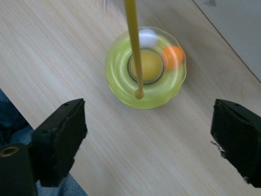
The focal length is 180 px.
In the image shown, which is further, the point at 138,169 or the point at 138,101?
the point at 138,169

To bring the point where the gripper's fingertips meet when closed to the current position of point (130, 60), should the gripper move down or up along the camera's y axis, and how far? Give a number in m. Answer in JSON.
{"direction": "up", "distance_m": 0.044}

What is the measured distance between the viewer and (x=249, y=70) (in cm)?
22.5

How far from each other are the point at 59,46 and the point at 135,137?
16.3 centimetres

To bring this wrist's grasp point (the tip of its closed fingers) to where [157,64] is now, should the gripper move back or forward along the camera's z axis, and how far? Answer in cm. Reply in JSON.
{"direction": "forward", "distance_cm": 6.3}

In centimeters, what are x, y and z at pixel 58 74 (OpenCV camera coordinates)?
(-9.9, -3.2, 24.6)

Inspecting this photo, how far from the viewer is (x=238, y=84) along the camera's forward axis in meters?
0.227

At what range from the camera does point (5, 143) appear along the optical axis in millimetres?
309

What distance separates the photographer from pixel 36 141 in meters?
0.065

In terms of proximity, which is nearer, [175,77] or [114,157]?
[175,77]

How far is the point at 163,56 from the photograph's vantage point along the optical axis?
0.175 meters

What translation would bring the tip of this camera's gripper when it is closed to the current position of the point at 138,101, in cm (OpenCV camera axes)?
(-0.3, -0.3, 7.1)

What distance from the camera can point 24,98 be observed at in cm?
24.9

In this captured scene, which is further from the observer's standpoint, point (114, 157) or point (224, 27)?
point (114, 157)

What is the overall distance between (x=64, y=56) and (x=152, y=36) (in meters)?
0.132

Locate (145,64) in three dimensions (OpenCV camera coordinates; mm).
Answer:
(15, -33, 175)

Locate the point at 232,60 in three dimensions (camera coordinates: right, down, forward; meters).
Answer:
(0.132, -0.050, 0.227)

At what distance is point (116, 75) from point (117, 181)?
0.149 m

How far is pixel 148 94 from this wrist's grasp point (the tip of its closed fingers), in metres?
0.070

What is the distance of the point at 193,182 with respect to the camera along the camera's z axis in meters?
0.232

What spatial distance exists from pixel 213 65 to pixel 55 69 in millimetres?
213

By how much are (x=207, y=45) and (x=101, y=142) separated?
0.191m

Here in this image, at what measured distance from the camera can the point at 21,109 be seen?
250 mm

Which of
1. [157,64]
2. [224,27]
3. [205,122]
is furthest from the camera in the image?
[205,122]

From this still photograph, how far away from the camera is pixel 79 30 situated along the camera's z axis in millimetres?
243

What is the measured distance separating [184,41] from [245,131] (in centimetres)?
18.5

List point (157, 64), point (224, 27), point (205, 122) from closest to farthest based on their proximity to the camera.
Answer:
point (157, 64) → point (224, 27) → point (205, 122)
